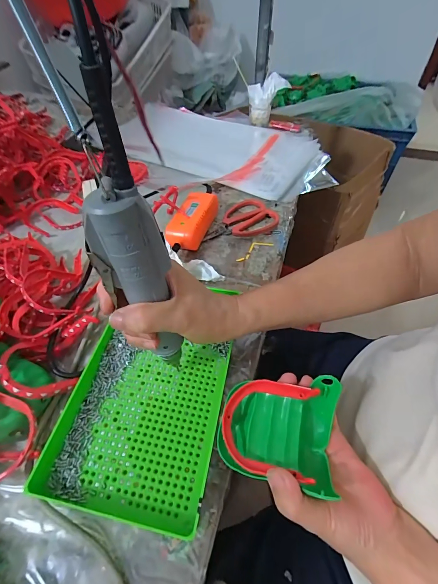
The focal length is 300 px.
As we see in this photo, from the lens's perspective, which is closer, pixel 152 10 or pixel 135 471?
pixel 135 471

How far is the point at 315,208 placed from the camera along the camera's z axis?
0.899m

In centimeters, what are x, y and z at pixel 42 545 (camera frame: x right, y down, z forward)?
(-15.2, 21.7, 25.7)

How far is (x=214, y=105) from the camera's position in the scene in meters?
2.377

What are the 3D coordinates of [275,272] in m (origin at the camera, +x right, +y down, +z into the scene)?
(0.085, -0.029, 0.450)

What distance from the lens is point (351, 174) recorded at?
1285 millimetres

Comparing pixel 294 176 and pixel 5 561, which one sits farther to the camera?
pixel 294 176

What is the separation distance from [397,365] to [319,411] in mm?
106

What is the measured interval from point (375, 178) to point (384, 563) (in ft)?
3.473

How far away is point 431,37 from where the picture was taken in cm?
176.7

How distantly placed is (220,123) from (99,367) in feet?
2.344

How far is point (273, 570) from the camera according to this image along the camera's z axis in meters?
0.343

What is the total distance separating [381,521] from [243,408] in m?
0.137

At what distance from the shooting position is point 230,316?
262 millimetres

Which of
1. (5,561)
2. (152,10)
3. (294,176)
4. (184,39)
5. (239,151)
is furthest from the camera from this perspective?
(184,39)

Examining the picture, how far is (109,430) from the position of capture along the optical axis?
0.303m

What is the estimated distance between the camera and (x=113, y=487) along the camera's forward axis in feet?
0.897

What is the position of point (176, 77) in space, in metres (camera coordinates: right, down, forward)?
(-0.332, -1.668, 2.329)

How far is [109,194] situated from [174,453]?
0.245m

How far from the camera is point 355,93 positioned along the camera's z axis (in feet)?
5.249

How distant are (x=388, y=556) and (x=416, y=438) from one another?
0.091 m

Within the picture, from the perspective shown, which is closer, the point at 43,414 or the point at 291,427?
the point at 291,427

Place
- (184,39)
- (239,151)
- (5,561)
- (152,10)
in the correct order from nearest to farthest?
1. (5,561)
2. (239,151)
3. (152,10)
4. (184,39)
